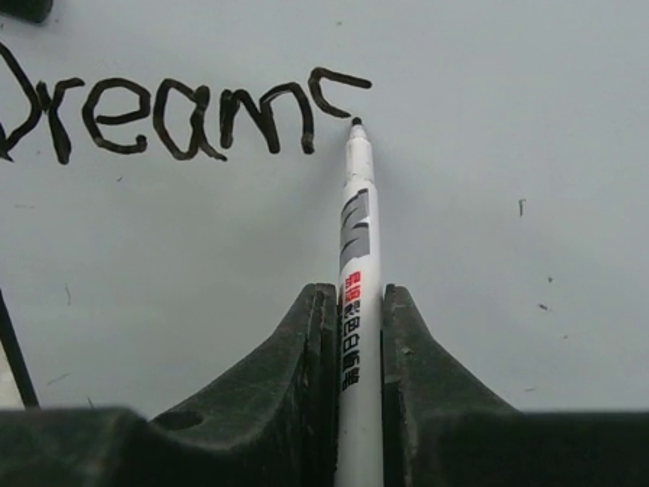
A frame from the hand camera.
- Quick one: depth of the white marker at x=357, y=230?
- 0.154m.
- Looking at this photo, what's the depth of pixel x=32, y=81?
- 0.189m.
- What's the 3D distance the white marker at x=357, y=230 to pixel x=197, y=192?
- 0.075m.
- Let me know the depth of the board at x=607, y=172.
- 0.199m.
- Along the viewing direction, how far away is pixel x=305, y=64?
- 0.182m.
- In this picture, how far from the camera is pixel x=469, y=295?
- 0.229m.
